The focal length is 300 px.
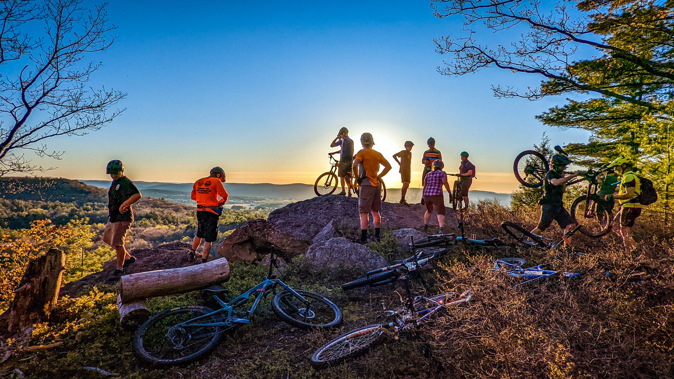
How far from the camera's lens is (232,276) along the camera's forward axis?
833 cm

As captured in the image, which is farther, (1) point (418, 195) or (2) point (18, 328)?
(1) point (418, 195)

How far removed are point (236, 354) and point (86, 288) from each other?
5.00m

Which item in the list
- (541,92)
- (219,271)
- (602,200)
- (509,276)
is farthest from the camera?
(541,92)

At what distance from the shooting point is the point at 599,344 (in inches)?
144

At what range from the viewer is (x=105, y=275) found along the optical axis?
8.06m

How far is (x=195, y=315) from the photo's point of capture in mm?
5216

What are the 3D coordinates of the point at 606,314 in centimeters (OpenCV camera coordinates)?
(366, 169, 403)

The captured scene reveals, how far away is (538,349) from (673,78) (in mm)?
12731

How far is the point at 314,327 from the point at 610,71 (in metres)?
14.9

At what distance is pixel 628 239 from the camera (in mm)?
6636

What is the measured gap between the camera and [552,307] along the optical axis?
4416mm

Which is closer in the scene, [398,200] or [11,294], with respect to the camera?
[11,294]

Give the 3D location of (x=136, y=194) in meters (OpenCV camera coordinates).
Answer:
(-4.71, 0.13, 7.29)

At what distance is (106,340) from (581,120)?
70.2 feet

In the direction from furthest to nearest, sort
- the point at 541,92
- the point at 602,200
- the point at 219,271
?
the point at 541,92, the point at 602,200, the point at 219,271

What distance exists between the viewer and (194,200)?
26.1 ft

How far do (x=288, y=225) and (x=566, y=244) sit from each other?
875cm

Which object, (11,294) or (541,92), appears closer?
(11,294)

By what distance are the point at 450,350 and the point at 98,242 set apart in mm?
29120

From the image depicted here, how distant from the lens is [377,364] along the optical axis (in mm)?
3878

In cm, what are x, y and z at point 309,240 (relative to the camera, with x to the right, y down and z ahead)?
(-93, 177, 1053)

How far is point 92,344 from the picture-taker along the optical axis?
4.91 m
